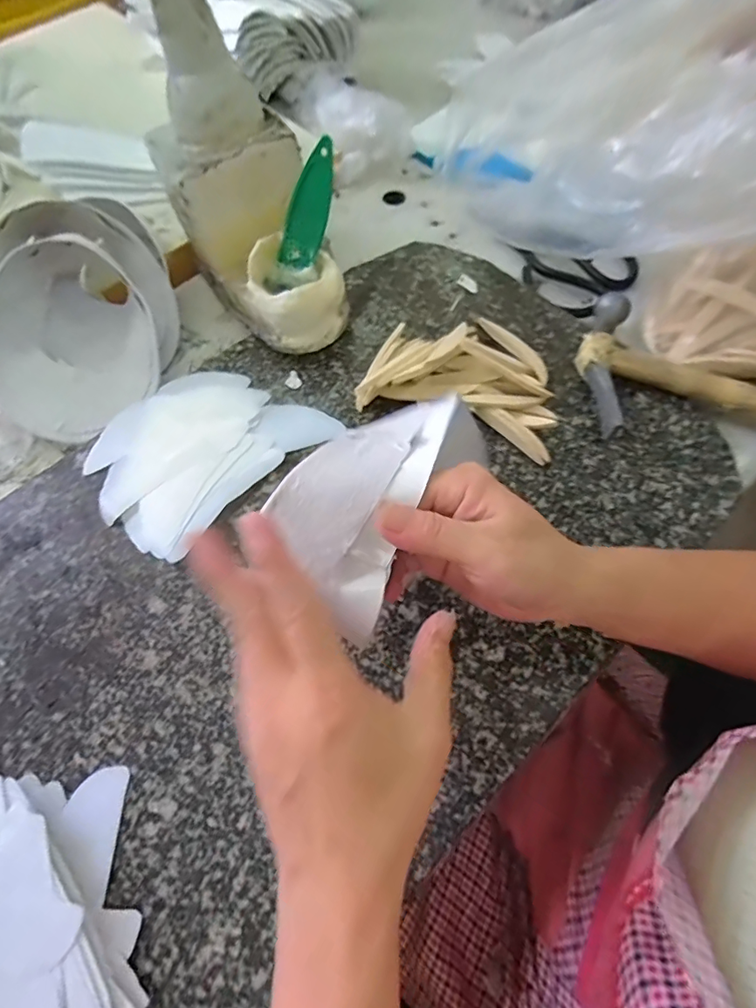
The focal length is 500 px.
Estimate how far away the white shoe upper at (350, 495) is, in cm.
24.0
